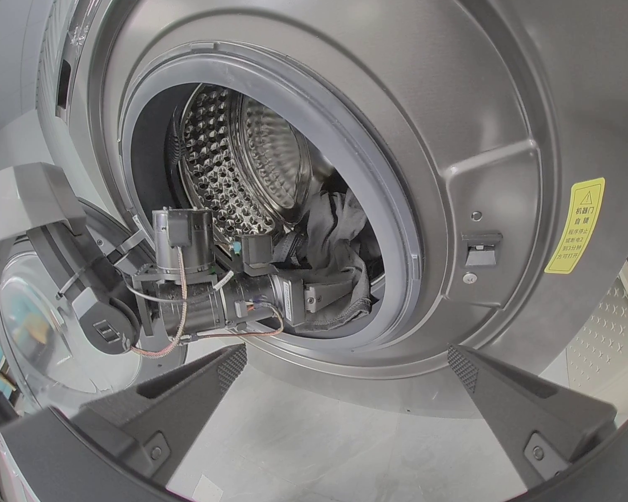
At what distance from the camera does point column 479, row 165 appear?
3 inches
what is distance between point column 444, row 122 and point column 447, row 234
2 inches
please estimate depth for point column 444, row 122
3 inches
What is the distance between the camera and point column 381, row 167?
4 inches
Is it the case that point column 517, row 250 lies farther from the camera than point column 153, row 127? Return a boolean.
False
